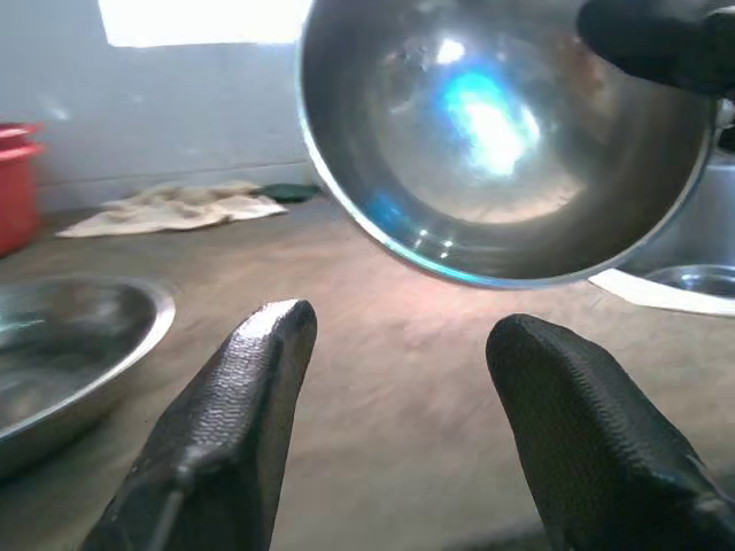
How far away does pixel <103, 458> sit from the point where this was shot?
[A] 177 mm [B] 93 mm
[A] 177 mm

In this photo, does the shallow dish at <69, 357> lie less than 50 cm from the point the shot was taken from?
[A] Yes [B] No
[A] Yes

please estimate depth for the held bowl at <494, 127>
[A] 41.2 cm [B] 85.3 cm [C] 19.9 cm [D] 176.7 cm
[C] 19.9 cm

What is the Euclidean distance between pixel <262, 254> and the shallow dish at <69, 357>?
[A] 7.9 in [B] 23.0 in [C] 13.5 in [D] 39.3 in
[A] 7.9 in

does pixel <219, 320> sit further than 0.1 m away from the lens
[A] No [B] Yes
[B] Yes

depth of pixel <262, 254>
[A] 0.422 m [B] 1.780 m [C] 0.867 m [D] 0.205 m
[A] 0.422 m

